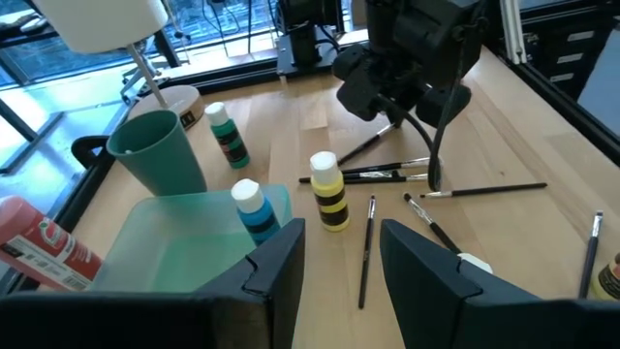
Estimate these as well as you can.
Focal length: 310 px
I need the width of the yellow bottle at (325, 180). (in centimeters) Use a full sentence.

To fit around the yellow bottle at (325, 180), the fingers should spread 3.1 centimeters.

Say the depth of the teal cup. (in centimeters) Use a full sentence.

The distance between the lens and the teal cup is 34.4 centimeters.

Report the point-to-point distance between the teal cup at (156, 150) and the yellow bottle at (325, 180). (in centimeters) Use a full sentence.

The actual distance between the teal cup at (156, 150) and the yellow bottle at (325, 180) is close to 19.1 centimeters.

